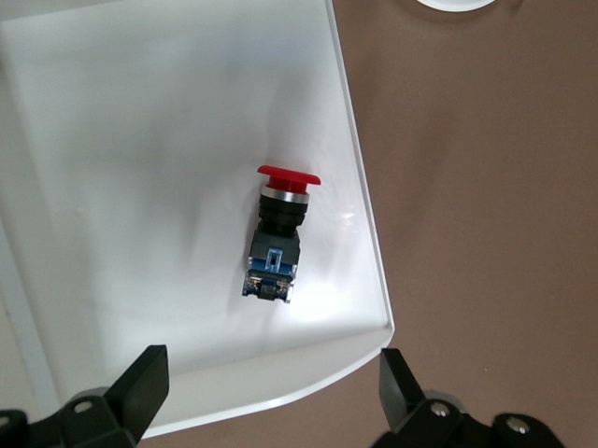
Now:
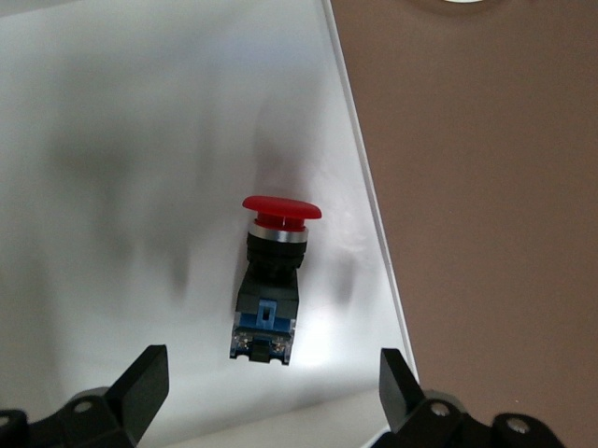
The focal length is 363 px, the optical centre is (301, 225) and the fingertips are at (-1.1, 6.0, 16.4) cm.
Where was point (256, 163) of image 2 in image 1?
[267, 140]
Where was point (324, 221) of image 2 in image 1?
[321, 191]
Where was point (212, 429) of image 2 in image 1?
[222, 364]
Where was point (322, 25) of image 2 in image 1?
[325, 26]
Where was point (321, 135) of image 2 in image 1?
[322, 119]
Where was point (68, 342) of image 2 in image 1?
[104, 296]
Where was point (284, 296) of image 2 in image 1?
[288, 245]
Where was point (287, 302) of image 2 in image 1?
[291, 251]
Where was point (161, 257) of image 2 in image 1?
[184, 216]
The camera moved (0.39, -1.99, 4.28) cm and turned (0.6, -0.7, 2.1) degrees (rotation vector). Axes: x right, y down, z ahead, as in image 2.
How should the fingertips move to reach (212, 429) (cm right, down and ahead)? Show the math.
Match in image 1: (222, 364)
Lens distortion: small
Without the rotation = (222, 364) rotated by (-0.6, 0.7, -2.1) degrees = (232, 371)
Disparity in y = 371 - 429 = -58 px
Pixels from centre = 371 - 225 = 146 px
Depth = (focal length * move down - pixels from centre * move ahead) / disparity = (363 * (-1.99) - 146 * 4.28) / (-58) = (-722.37 - 624.88) / (-58) = -1347.25 / (-58) = 23.2 cm
Right of the camera ~ -5.8 cm
Down from the camera ~ 13.2 cm
From the fingertips = (right, down, depth) - fingertips = (-5.8, 13.2, 23.2) - (-1.1, 6.0, 16.4) = (-4.7, 7.2, 6.8) cm
Between the fingers? no
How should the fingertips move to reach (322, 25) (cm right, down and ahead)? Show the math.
Match in image 1: (325, 26)
Lens distortion: small
Without the rotation = (325, 26) rotated by (-0.6, 0.7, -2.1) degrees = (322, 30)
Disparity in y = 30 - 25 = 5 px, too small to triangulate
Depth ~ 21.7 cm
Right of the camera ~ 1.3 cm
Down from the camera ~ -12.1 cm
From the fingertips = (right, down, depth) - fingertips = (1.3, -12.1, 21.7) - (-1.1, 6.0, 16.4) = (2.4, -18.1, 5.3) cm
Between the fingers? no
